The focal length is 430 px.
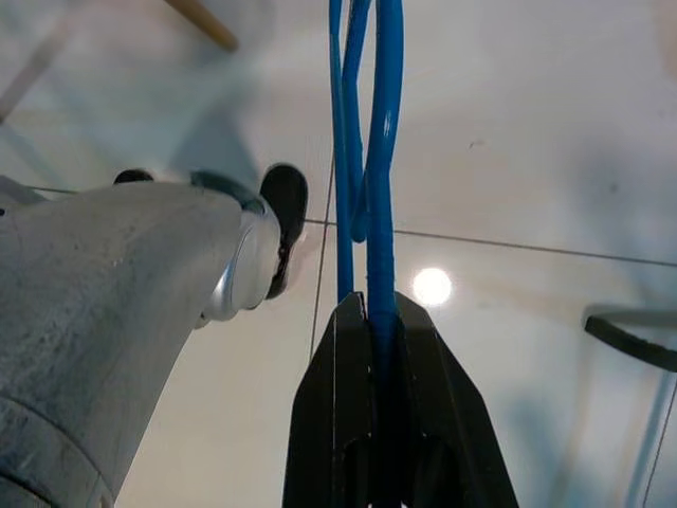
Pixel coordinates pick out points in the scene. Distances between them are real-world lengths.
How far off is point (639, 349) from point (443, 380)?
0.648 meters

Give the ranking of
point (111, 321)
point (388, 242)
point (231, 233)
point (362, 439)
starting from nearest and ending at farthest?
point (362, 439) < point (388, 242) < point (111, 321) < point (231, 233)

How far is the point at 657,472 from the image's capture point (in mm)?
658

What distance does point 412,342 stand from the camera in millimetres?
77

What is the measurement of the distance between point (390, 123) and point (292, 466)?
6.3 centimetres

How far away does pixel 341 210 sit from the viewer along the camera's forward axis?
0.153 metres

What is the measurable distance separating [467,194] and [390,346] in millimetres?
552

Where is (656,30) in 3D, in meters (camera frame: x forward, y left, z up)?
(0.570, -0.424, 0.297)

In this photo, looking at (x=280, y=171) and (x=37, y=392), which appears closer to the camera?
(x=37, y=392)

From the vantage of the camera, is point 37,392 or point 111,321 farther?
point 111,321

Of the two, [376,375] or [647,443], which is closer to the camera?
[376,375]

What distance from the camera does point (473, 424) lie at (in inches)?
2.62

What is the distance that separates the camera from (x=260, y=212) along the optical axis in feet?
0.966

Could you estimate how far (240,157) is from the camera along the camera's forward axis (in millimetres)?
605

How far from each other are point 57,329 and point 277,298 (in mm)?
544

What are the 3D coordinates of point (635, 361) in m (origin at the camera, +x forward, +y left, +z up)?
(0.628, -0.437, -0.165)

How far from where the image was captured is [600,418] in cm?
64.2

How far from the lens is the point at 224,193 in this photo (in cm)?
25.5

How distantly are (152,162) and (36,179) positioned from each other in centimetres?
17.4

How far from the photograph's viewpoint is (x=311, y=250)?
0.623 metres

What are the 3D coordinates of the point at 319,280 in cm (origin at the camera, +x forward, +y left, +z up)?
(62.9, 3.1, -4.5)

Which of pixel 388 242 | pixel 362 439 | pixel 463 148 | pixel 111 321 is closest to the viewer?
pixel 362 439

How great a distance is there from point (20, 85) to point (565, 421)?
932 millimetres
